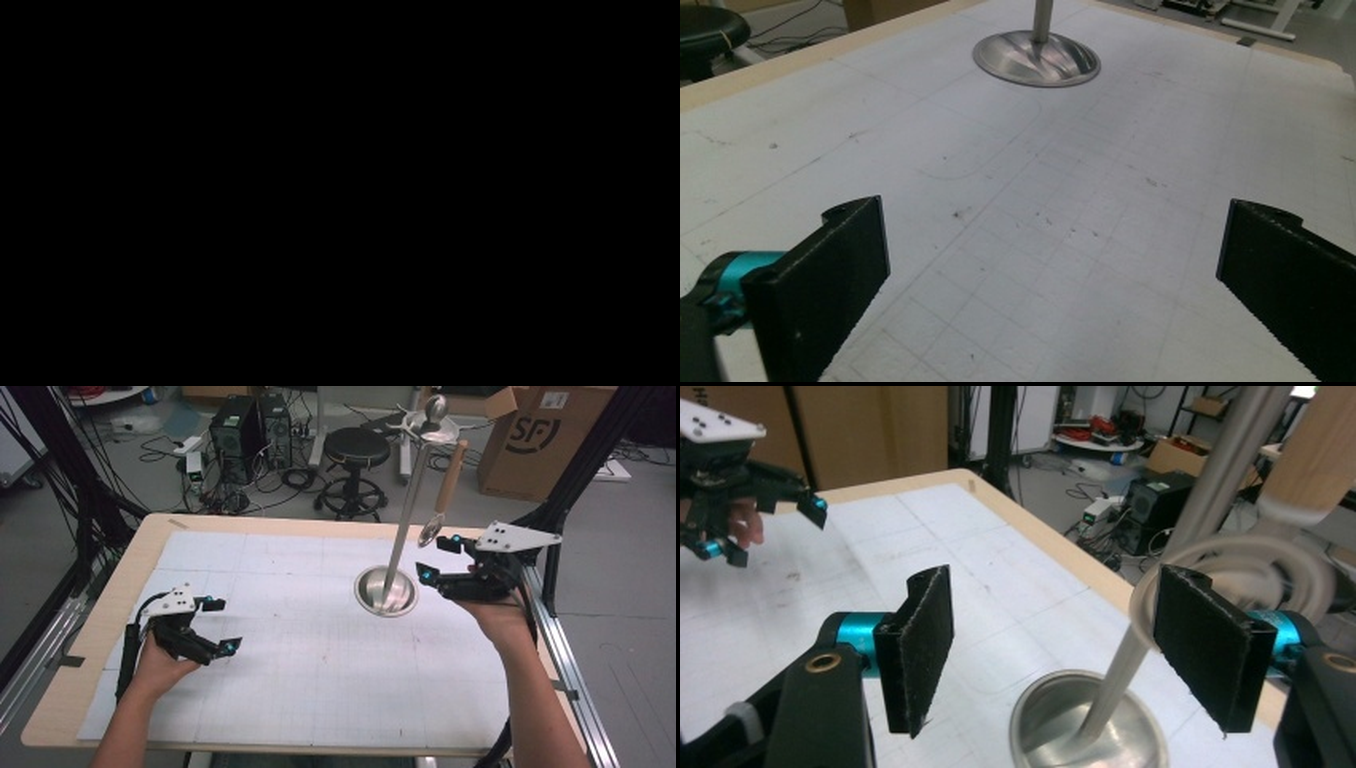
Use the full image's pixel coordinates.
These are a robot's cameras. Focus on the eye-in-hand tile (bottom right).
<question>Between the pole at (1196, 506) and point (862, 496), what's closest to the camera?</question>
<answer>The pole at (1196, 506)</answer>
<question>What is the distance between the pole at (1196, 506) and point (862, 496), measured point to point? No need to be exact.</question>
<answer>64 centimeters</answer>
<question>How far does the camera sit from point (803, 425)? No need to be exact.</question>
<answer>160 centimeters</answer>
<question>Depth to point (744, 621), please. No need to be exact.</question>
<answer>39 centimeters</answer>
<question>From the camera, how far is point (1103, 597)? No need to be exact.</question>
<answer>49 centimeters</answer>
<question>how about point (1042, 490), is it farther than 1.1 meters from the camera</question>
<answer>Yes</answer>
